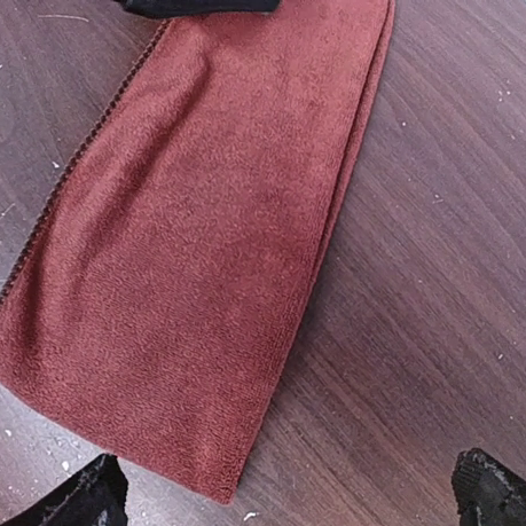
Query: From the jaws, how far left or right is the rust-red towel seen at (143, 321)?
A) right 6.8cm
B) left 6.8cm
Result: B)
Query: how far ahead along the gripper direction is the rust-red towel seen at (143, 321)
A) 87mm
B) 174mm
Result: A)
